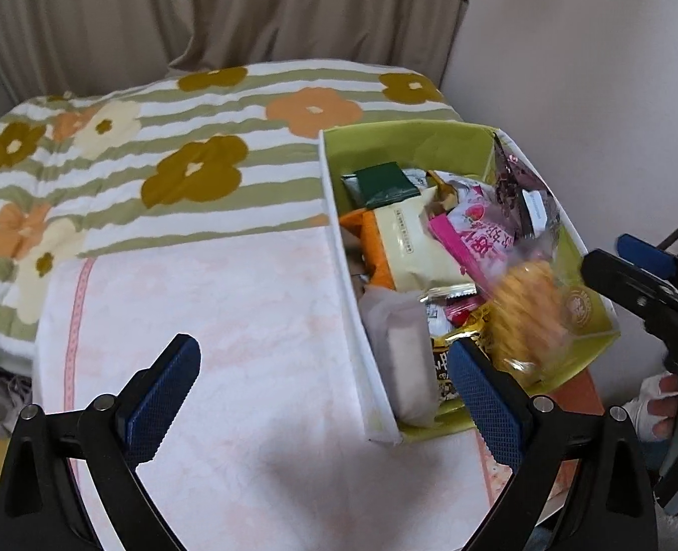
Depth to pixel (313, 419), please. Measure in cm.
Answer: Roughly 30.1 cm.
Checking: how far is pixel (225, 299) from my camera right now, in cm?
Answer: That's 35.9 cm.
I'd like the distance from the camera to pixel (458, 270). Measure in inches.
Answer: 10.4 in.
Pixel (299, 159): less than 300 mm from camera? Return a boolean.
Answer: false
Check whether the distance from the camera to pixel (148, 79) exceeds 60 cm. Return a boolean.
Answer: true
